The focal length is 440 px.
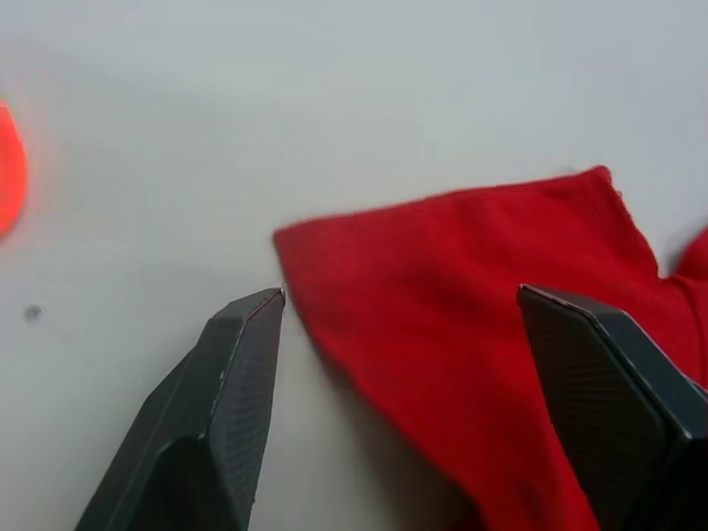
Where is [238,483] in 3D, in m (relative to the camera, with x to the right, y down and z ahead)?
(-0.017, 0.033, 0.064)

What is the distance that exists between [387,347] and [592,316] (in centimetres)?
4.8

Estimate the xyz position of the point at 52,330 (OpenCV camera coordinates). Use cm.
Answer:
(-6.5, 1.4, 9.2)

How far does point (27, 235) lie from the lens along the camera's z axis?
0.098m

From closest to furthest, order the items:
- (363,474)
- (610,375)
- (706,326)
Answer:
(610,375) < (363,474) < (706,326)

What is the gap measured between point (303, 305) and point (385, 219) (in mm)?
35

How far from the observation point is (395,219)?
4.94 inches

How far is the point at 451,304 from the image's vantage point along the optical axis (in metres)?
0.115

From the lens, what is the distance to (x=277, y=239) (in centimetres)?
11.3

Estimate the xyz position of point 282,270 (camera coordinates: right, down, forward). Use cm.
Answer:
(-1.8, 0.2, 11.0)

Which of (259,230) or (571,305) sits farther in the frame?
(259,230)

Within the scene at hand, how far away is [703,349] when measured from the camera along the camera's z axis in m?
0.137

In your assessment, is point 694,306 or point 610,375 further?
point 694,306

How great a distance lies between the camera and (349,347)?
0.347ft

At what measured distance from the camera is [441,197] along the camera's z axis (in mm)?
135

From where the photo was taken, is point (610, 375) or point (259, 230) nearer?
point (610, 375)

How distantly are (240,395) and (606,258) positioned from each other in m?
0.132

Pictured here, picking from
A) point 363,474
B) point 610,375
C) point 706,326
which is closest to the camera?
point 610,375

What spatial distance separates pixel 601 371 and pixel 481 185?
0.087 metres

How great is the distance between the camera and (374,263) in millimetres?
117

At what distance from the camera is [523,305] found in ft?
0.310

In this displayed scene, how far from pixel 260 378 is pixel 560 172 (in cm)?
13.5

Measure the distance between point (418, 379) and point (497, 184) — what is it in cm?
7.8
